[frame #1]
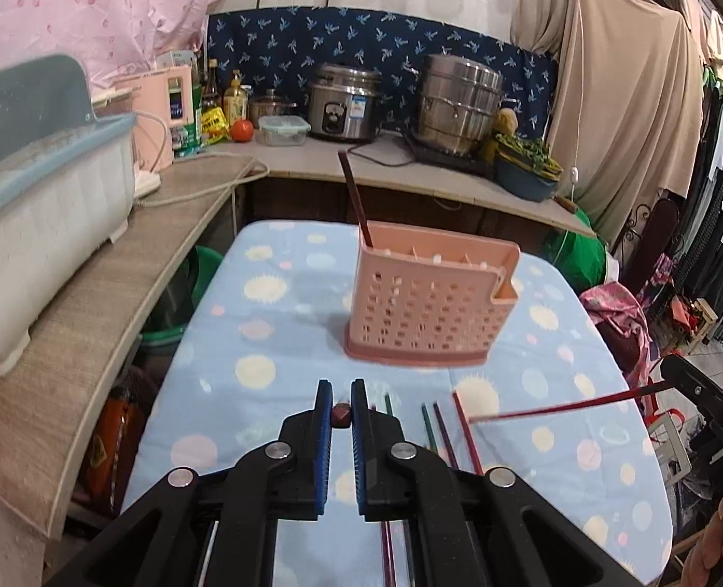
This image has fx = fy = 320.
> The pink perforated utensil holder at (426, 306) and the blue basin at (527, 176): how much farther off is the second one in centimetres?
~50.4 centimeters
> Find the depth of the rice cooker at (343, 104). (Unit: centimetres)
~86.5 centimeters
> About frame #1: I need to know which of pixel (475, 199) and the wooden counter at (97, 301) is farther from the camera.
Pixel (475, 199)
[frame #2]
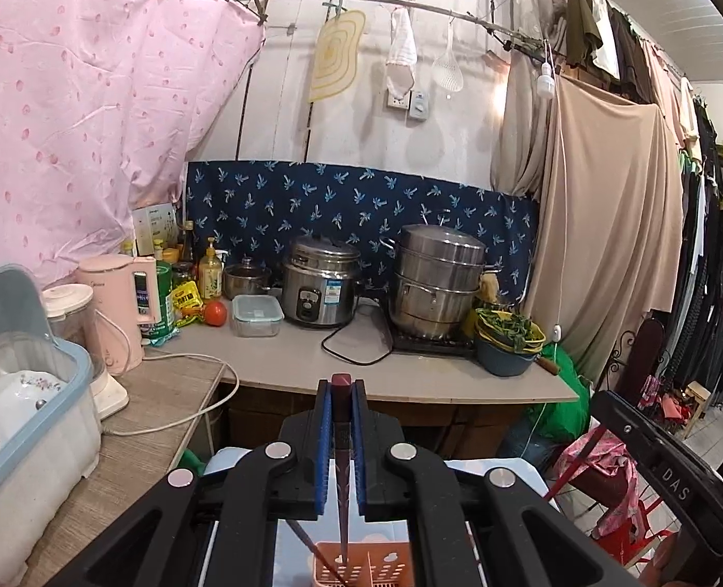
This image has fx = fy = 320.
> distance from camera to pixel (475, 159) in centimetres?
~126.0 centimeters
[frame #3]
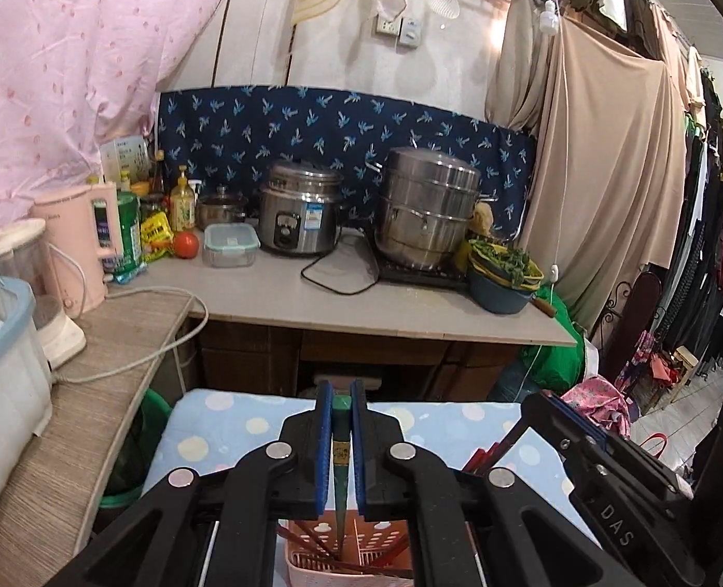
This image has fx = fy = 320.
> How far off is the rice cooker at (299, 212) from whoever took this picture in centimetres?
~84.0 centimeters
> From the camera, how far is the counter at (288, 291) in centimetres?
~74.9 centimeters
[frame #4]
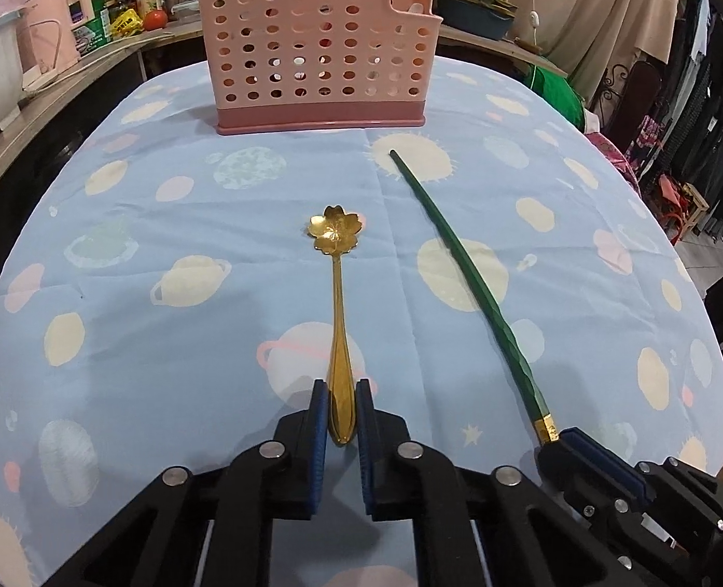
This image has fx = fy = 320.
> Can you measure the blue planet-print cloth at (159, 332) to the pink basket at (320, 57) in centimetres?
~21.8 centimeters
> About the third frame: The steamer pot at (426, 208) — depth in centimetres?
~79.0 centimeters
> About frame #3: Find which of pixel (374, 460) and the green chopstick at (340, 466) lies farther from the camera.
The green chopstick at (340, 466)
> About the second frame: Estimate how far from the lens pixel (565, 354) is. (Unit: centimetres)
~122.6 centimeters
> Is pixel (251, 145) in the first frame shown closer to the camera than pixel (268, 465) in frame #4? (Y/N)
N
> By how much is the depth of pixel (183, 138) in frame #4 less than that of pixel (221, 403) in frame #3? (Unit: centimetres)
24.1 centimeters
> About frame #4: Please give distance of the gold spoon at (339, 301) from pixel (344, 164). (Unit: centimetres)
~11.3 centimeters
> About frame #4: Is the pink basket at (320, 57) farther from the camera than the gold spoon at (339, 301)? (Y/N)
Y
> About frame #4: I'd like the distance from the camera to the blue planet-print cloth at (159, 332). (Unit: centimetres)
~13.2 centimeters
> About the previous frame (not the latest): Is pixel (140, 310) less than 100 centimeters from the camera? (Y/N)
Y
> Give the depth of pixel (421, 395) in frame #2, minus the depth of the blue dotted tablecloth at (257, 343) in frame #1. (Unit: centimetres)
39.5 centimeters
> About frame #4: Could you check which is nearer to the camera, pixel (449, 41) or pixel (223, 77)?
Pixel (223, 77)
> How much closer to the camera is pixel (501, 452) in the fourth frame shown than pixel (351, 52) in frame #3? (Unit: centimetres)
83.1 centimeters
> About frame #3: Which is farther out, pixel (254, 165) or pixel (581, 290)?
Pixel (581, 290)
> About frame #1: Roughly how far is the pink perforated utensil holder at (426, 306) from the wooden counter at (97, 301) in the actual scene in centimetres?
~37.8 centimeters
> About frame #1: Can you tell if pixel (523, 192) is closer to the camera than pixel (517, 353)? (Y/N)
N
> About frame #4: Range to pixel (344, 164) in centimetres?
~21.2 centimeters
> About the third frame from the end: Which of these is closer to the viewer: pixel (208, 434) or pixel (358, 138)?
Pixel (208, 434)
